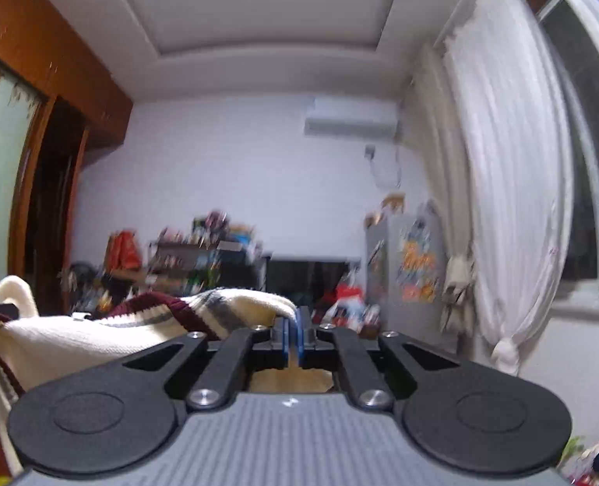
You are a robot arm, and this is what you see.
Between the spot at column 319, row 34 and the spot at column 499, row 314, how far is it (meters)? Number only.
2.223
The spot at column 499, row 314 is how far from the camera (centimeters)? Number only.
116.7
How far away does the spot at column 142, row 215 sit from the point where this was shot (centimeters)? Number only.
224.3
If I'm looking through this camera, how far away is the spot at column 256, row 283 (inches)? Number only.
80.8
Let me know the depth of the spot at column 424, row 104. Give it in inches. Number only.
76.7
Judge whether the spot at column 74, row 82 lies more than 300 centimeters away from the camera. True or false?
false
